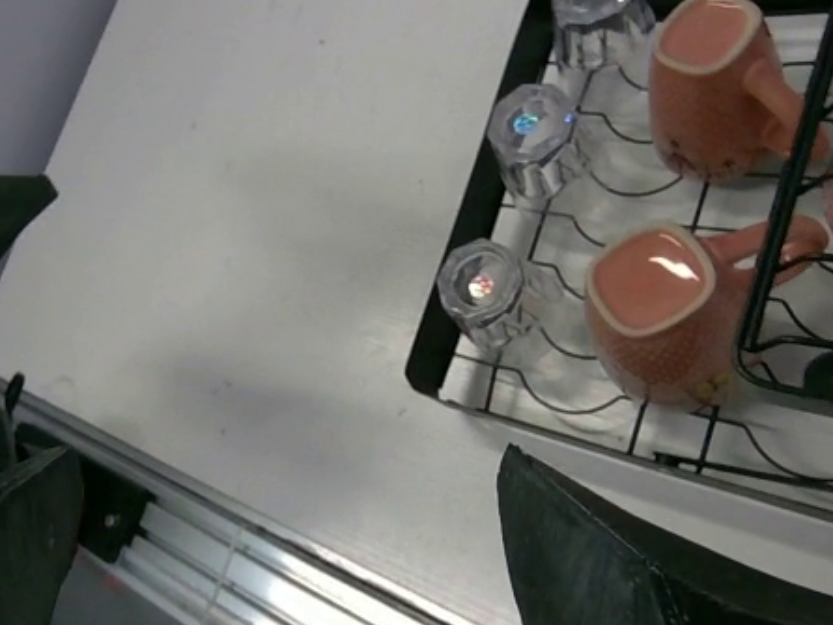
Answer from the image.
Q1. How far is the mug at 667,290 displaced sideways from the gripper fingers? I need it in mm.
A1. 159 millimetres to the right

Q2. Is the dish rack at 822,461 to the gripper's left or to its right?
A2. right

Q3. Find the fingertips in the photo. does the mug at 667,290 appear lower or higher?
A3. higher

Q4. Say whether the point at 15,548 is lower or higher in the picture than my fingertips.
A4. lower

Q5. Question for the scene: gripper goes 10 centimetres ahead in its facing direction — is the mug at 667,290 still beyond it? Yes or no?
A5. yes

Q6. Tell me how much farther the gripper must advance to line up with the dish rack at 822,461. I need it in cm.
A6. 12.1 centimetres

